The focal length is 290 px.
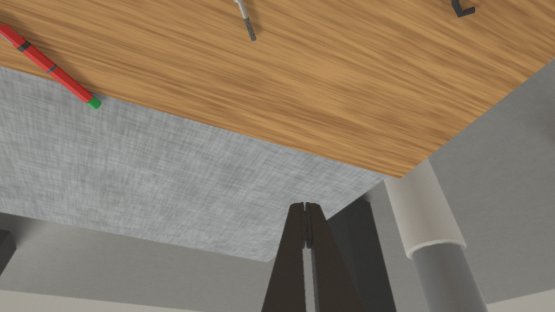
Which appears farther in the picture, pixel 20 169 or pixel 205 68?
pixel 20 169

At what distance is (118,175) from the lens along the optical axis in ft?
1.090

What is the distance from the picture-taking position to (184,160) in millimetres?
312

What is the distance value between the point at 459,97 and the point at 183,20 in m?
0.231

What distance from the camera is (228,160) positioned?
0.312 metres

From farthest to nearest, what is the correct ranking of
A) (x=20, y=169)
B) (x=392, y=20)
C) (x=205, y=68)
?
1. (x=20, y=169)
2. (x=205, y=68)
3. (x=392, y=20)

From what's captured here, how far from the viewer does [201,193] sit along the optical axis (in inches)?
14.28

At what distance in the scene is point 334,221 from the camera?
171.9 centimetres

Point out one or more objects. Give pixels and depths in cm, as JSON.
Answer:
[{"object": "pencil", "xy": [48, 65], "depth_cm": 21.3}, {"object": "bolt", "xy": [246, 19], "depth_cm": 18.9}]

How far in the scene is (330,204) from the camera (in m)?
0.385

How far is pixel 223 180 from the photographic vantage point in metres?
0.341

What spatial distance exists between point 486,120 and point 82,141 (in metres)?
1.524

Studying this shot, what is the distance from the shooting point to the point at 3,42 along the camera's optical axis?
207 mm

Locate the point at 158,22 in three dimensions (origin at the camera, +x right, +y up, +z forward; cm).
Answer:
(-8.2, 9.2, 19.6)

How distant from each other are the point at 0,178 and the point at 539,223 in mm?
2842

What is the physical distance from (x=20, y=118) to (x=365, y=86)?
0.313 metres

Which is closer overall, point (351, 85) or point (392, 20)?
point (392, 20)

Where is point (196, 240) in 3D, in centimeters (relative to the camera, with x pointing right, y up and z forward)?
(-13.4, -13.9, 47.1)
